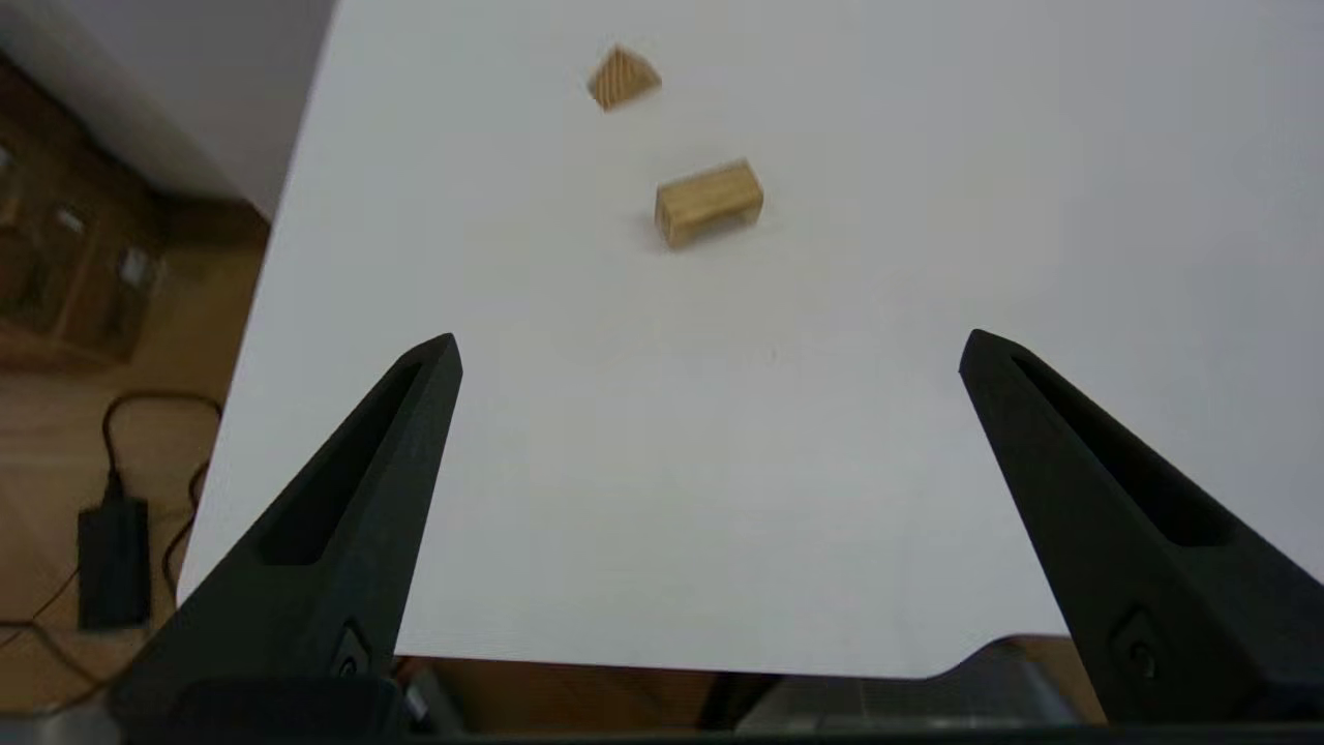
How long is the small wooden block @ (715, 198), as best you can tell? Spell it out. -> Sixty-six millimetres.
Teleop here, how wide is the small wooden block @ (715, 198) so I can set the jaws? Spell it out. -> Thirty-three millimetres.
